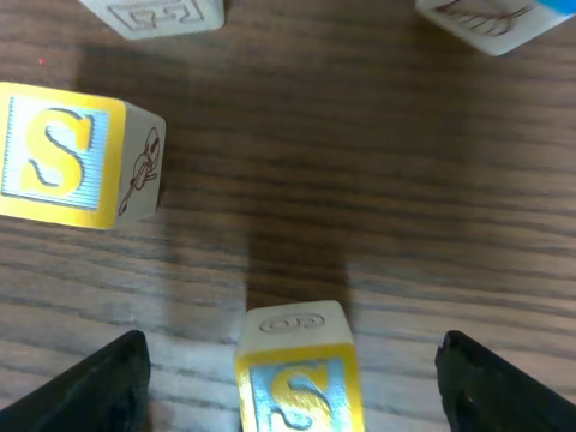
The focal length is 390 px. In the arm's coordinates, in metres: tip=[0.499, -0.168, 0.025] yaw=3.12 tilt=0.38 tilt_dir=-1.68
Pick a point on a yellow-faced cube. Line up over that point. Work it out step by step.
Yellow-faced cube: pixel (295, 353)
Where the gripper would land: (285, 354)
Error right in the image: about 0.002 m
Error up in the image: about 0.001 m
Image right, in the arm's axes = (cos(yaw), sin(yaw)) = (cos(3.12), sin(3.12)) = (-1.000, 0.022)
Image up, in the arm's axes = (-sin(yaw), cos(yaw)) = (-0.022, -1.000)
Move = error right * image right + error up * image up = 0.002 * (-1.000, 0.022) + 0.001 * (-0.022, -1.000) = (-0.002, -0.001) m
Goal = tip + move = (0.499, -0.168) + (-0.002, -0.001) = (0.497, -0.169) m
Distance to move = sqrt((-0.002)^2 + (-0.001)^2) = 0.002 m
Already lined up (within 0.02 m)? 0.002 < 0.02, so yes
